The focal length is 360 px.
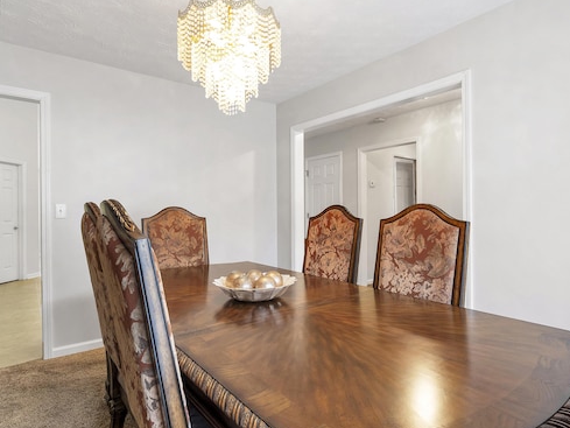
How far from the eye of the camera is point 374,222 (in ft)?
16.2

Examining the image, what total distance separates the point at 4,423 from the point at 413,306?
2.15 m

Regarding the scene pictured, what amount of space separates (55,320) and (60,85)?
73.2 inches

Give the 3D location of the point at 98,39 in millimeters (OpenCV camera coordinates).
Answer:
(-1343, -1259, 2596)

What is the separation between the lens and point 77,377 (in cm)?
242

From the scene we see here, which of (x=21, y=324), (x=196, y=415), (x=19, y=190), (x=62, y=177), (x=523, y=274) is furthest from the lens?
(x=19, y=190)

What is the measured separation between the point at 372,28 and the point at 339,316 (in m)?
2.09

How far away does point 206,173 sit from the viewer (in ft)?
11.9

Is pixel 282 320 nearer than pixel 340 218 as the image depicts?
Yes

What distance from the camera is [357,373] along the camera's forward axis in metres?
0.79

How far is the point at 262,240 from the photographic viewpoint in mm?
4024

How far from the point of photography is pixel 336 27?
2.45m

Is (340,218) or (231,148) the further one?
(231,148)

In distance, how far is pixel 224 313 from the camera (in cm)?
131

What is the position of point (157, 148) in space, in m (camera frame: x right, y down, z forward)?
(-1.18, -0.61, 3.34)

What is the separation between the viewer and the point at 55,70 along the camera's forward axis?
286 centimetres

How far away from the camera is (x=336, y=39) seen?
103 inches

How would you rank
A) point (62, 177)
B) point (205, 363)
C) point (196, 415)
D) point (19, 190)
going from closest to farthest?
point (205, 363), point (196, 415), point (62, 177), point (19, 190)

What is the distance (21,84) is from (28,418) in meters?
2.31

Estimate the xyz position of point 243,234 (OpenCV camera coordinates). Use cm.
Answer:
(-46, 23, 388)

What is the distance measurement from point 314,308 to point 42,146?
2.62 m

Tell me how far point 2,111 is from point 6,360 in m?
4.61
